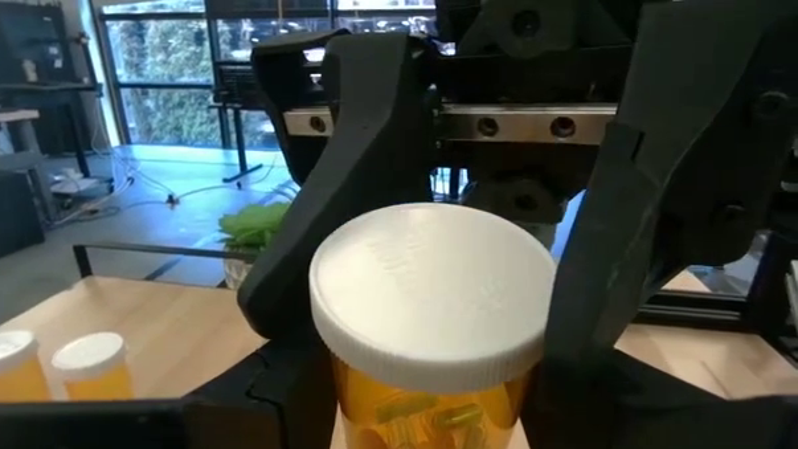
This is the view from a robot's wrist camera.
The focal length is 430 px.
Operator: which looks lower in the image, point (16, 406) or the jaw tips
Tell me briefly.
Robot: In the image, point (16, 406) appears lower than the jaw tips.
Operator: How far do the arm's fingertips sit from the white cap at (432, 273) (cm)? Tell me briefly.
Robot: Something like 3.5 cm.
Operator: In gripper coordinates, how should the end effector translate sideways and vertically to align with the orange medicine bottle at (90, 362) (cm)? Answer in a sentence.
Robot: Move the gripper 13.1 cm to the left and 5.3 cm down.
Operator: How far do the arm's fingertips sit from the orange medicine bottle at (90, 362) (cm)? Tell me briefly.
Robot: Something like 15.1 cm.
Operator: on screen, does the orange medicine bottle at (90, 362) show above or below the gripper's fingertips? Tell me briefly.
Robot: The orange medicine bottle at (90, 362) appears below the gripper's fingertips in the frame.
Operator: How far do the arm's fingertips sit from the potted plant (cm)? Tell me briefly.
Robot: Something like 40.3 cm.
